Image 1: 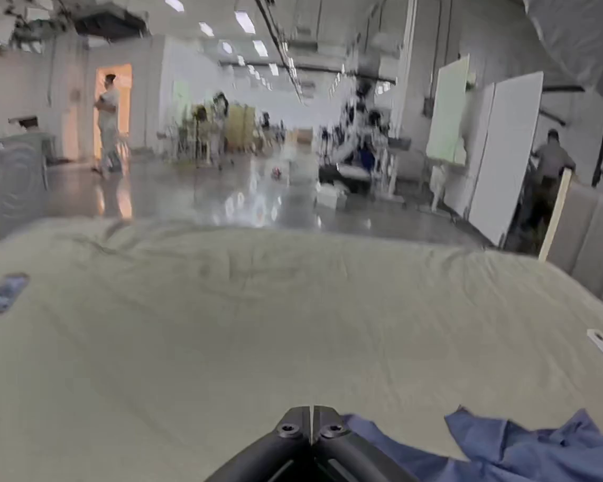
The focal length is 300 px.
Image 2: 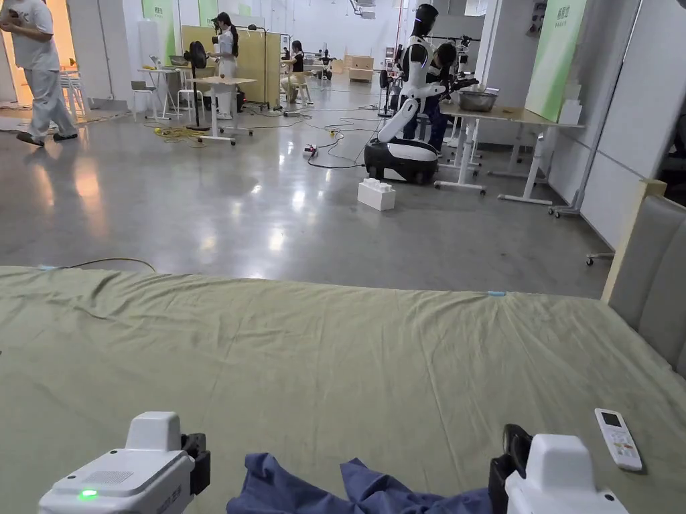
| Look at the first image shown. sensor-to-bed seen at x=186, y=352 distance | 1.2 feet |
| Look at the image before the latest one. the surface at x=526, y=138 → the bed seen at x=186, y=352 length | 9.7 feet |
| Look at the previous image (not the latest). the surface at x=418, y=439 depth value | 0.9 feet |
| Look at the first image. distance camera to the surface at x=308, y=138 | 21.2 feet |
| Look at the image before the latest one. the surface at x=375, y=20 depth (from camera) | 18.9 feet |
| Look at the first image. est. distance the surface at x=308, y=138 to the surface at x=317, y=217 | 13.9 feet |
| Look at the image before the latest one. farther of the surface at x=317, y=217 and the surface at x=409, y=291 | the surface at x=317, y=217 |
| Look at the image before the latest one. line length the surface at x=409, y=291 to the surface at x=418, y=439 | 1.2 feet |
